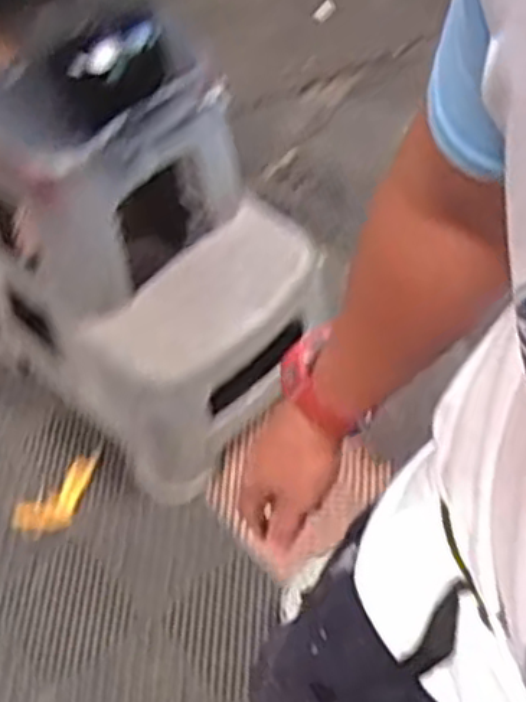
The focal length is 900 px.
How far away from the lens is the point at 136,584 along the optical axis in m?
1.453

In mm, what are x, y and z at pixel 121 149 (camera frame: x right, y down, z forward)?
(-193, -275, 1212)

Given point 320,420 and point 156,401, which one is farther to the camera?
point 156,401

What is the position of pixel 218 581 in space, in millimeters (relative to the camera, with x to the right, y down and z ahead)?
(-73, 372, 1457)

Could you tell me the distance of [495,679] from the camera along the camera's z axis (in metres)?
0.534

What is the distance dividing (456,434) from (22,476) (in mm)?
1167

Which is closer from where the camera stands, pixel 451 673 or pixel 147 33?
pixel 451 673

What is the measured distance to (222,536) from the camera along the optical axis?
149.8 cm

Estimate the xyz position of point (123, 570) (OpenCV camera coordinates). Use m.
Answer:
(-0.229, 0.358, 1.462)

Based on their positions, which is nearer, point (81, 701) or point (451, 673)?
point (451, 673)

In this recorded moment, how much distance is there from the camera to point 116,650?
4.564ft

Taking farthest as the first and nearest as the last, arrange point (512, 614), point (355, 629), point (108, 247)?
1. point (108, 247)
2. point (355, 629)
3. point (512, 614)

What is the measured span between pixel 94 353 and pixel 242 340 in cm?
22.8

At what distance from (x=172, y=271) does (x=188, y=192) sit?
352mm

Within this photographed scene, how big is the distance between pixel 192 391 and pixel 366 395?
0.784 metres

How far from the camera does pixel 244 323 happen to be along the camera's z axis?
139.1 centimetres

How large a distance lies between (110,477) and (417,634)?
1029 mm

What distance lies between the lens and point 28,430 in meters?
1.577

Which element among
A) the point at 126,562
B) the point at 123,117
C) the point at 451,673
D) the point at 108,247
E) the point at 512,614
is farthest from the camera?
the point at 126,562

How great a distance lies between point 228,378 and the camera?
55.60 inches

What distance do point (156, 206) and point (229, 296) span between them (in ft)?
1.252

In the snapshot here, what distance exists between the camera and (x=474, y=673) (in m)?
0.541

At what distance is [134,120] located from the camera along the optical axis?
120.4cm
